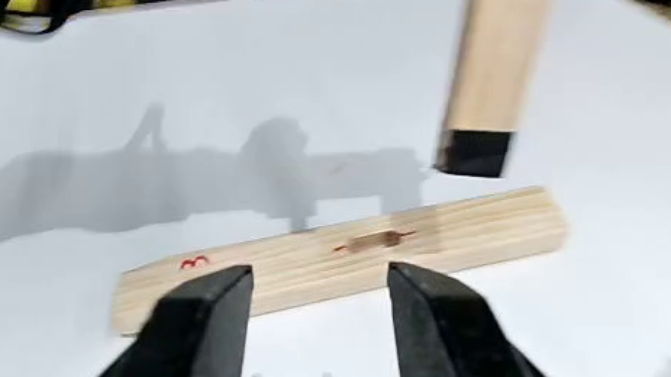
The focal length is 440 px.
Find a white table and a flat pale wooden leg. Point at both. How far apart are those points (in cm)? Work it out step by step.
White table: pixel (29, 121), depth ≈ 33.3 cm
Flat pale wooden leg: pixel (480, 231), depth ≈ 23.8 cm
Difference in the image plane ≈ 31.9 cm
Depth difference = 33.3 - 23.8 = 9.5 cm
Distance = √(difference in the image plane² + depth difference²) = √(31.9² + 9.5²) = 33.3 cm
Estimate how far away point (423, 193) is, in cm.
28.3
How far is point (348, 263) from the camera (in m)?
0.225
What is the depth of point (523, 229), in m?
0.239
